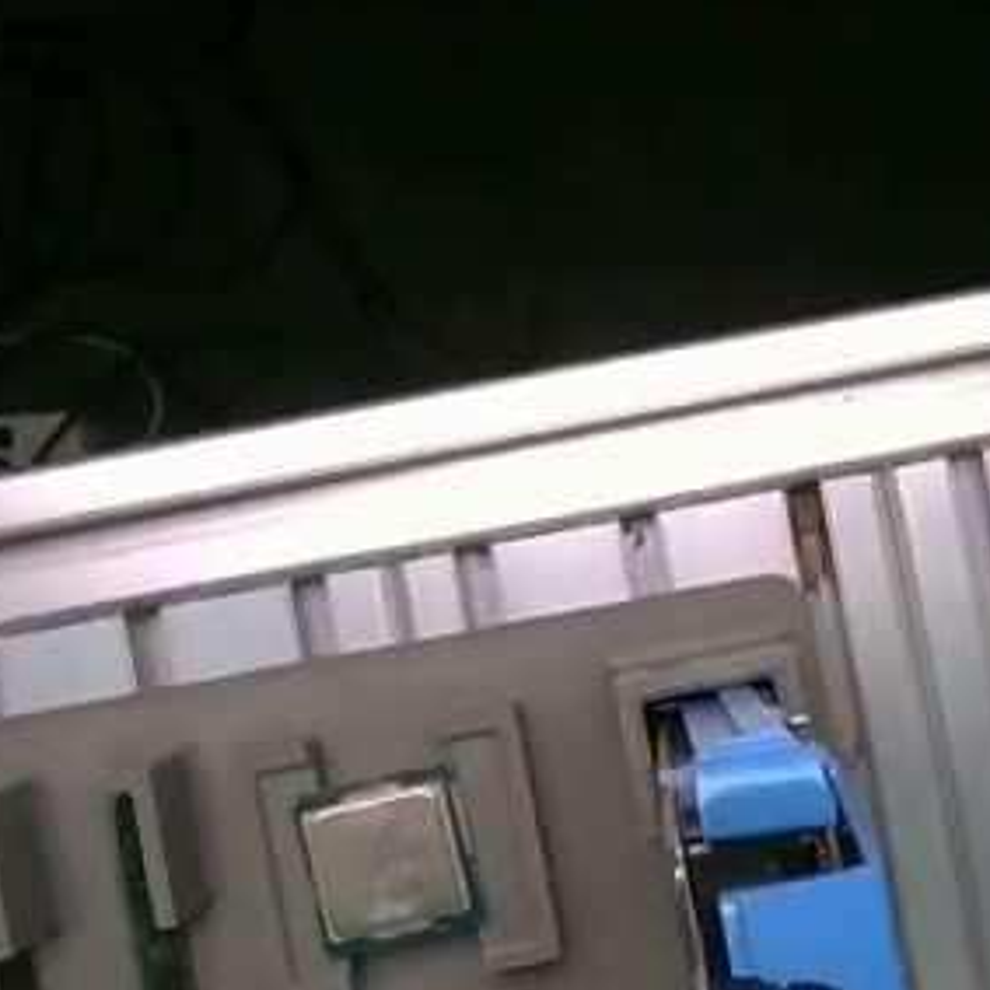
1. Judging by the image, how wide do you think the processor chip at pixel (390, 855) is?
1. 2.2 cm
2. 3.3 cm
2. 3.3 cm
